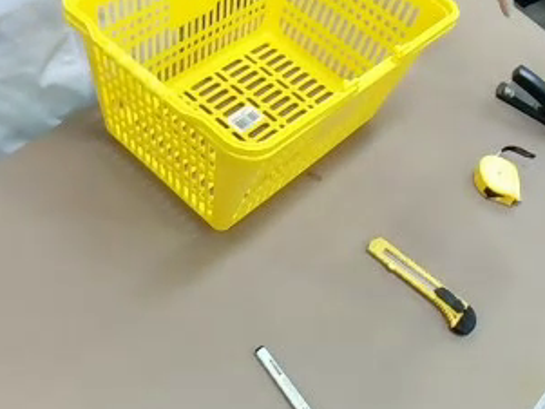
In this picture, how far from the camera is the spot at (x=37, y=192)? Give it in mm.
673
Tell me if the spot at (x=91, y=306) is beyond 300 millimeters from the camera. (Y/N)
Y
Would the spot at (x=66, y=66) be farther from the viewpoint than the spot at (x=268, y=399)? (Y/N)
Y
